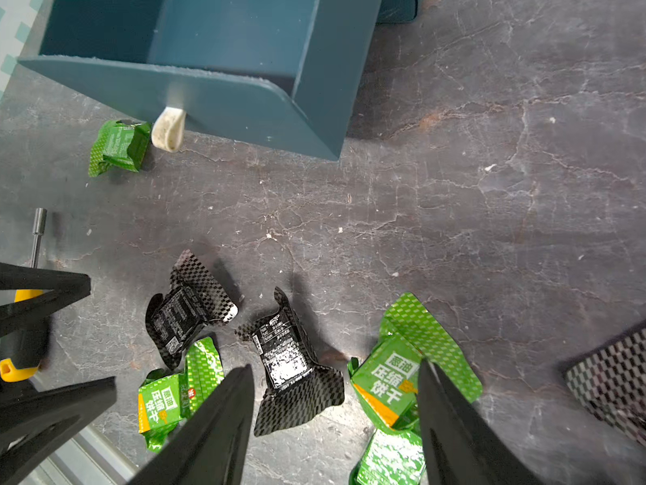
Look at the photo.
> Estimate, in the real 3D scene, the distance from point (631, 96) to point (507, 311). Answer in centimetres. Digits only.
14.7
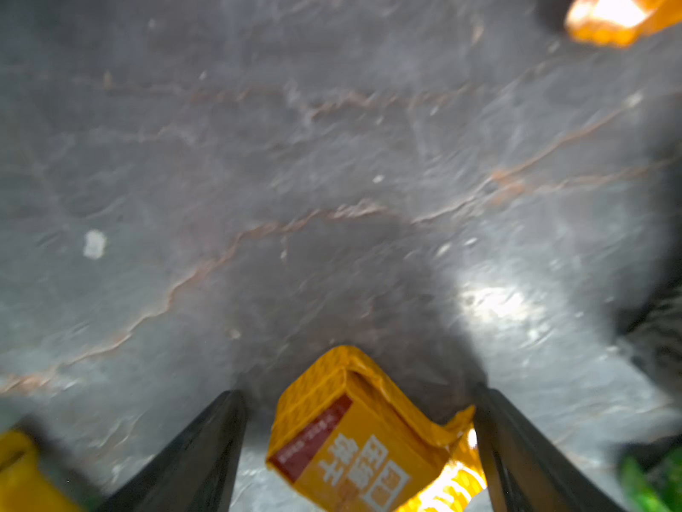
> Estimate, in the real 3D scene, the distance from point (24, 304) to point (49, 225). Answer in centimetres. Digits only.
2.7
